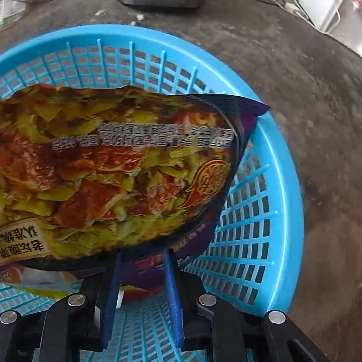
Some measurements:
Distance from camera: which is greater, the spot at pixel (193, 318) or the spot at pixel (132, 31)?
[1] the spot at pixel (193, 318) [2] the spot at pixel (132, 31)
2

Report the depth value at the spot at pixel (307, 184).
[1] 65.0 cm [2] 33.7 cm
2

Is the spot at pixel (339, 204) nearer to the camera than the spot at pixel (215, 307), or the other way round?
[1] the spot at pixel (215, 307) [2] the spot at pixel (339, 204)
1

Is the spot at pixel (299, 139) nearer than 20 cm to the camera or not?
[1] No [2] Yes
1

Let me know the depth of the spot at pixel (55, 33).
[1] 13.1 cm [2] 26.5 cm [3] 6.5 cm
1

